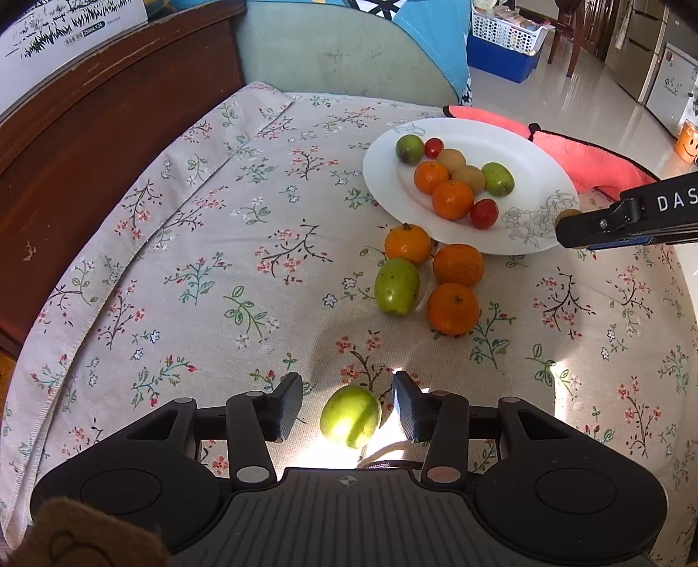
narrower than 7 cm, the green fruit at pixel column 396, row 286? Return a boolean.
true
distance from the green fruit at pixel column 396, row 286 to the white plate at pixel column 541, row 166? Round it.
23 cm
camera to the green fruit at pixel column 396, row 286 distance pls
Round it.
19 cm
